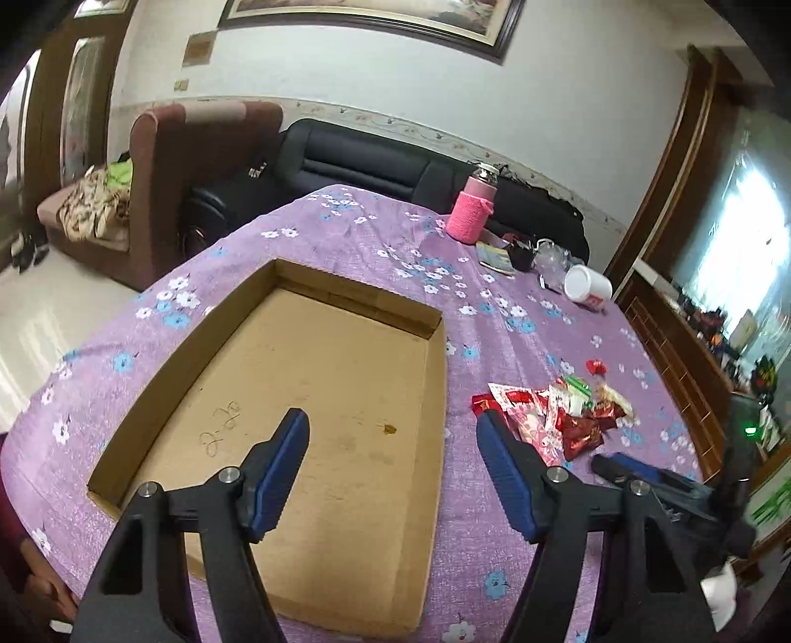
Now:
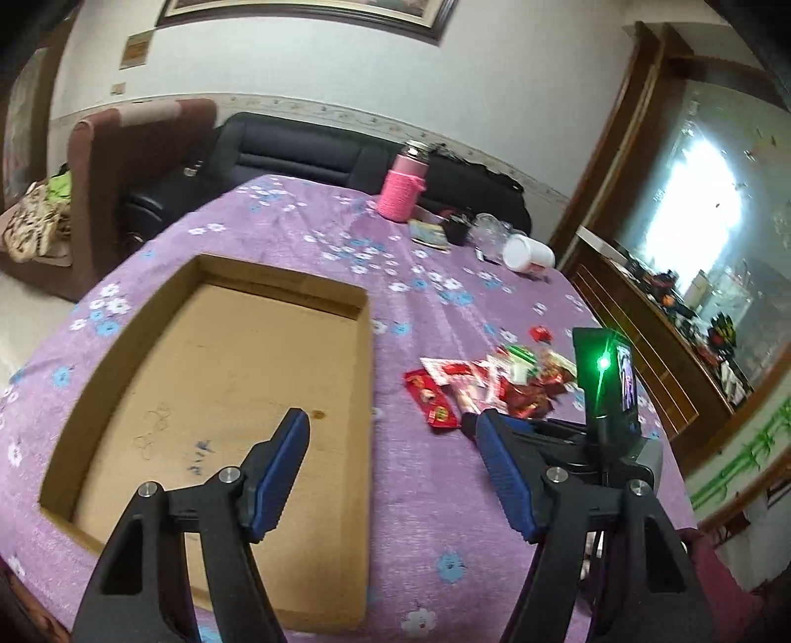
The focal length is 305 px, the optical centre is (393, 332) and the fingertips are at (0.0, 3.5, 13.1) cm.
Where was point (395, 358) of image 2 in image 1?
[463, 381]
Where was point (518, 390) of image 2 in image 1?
[574, 421]
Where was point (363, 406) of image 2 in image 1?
[435, 425]
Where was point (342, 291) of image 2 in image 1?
[416, 309]
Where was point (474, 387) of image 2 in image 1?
[534, 415]
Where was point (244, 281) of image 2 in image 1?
[318, 289]
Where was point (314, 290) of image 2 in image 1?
[388, 306]
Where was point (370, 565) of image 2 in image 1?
[428, 578]
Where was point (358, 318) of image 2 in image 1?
[430, 338]
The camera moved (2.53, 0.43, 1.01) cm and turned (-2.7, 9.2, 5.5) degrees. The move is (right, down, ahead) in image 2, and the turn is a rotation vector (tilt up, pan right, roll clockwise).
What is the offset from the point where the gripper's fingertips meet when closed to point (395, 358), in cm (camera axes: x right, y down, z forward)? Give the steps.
Match in image 1: (463, 381)
Lens distortion: too large to triangulate
Estimated depth: about 32.0 cm
Right of the camera = (x - centre x) * depth / focal length = (395 - 393) * 32.0 / 305 = 0.2 cm
Down from the camera = (y - centre y) * depth / focal length = (358 - 332) * 32.0 / 305 = 2.7 cm
Offset = (right, down, depth) - fingertips = (0.2, 2.7, 32.0) - (0.0, 3.5, 13.1) = (0.2, -0.8, 18.9) cm
Is that point where the fingertips would close? no
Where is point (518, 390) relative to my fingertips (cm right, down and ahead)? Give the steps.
Match in image 1: (574, 421)
Lens distortion: too large to triangulate
Estimated depth: about 30.3 cm
Right of the camera: about 13.4 cm
Down from the camera: about 6.1 cm
Offset = (right, down, depth) - fingertips = (13.4, 6.1, 30.3) - (0.0, 3.5, 13.1) = (13.4, 2.6, 17.2) cm
Is that point where the fingertips would close? no
